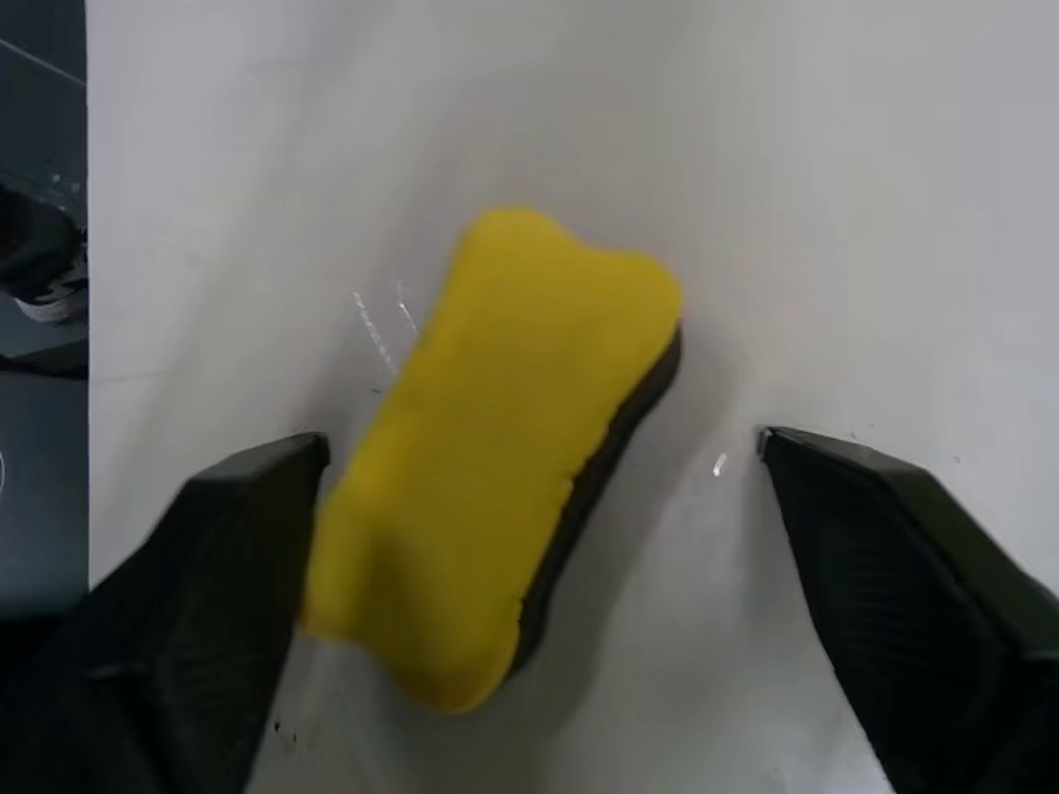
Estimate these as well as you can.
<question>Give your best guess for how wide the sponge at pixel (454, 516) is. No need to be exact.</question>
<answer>4 cm</answer>
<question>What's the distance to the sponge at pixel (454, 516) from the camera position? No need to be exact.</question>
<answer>9 cm</answer>
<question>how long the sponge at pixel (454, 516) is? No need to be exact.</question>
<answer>6 cm</answer>
